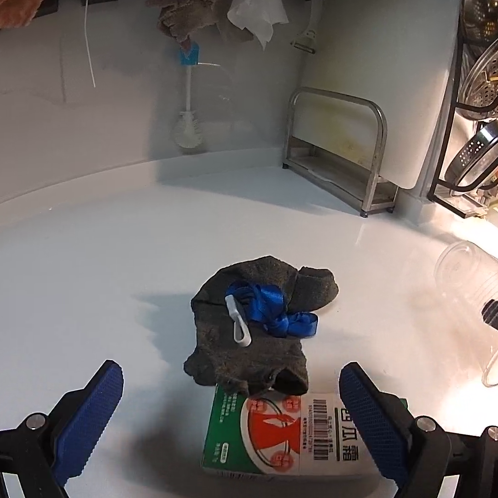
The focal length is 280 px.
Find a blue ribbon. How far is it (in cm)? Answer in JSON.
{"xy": [269, 306], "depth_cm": 19.3}
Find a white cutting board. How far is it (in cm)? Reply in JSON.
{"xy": [383, 71], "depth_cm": 26.1}
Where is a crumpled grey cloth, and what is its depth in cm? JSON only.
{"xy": [255, 346], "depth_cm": 19.4}
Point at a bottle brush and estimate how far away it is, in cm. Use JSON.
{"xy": [189, 115], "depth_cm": 39.3}
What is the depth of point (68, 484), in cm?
12.0
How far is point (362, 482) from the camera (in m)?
0.129
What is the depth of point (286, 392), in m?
0.151
